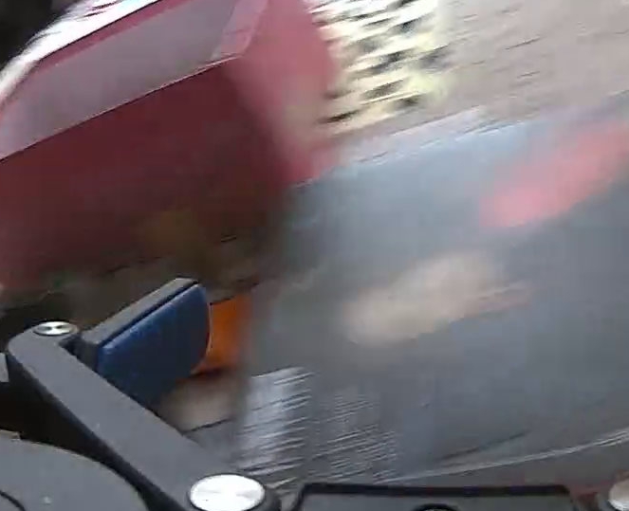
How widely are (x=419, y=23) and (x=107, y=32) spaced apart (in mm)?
268

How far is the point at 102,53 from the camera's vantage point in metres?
0.58

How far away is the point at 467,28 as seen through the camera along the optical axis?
19.79 inches

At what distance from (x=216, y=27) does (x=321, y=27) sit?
95 millimetres

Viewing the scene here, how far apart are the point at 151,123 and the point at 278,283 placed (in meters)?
0.13

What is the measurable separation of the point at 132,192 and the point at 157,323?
0.33m

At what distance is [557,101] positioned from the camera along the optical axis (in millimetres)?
389

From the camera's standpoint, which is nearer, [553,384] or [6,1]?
[553,384]

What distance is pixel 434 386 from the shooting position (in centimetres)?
25.6

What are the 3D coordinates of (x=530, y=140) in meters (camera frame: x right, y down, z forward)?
(0.104, -0.054, 0.326)

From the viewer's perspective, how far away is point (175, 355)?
118 mm

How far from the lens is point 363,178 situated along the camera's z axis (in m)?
0.36

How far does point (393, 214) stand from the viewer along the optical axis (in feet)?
1.10

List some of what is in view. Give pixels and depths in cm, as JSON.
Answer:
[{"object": "red box", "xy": [149, 158], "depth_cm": 40.8}]

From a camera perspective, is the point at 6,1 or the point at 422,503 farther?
the point at 6,1

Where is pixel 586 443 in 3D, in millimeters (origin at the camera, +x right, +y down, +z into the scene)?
(84, 63, 209)

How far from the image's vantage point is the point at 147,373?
0.11 metres

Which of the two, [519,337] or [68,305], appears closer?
[519,337]
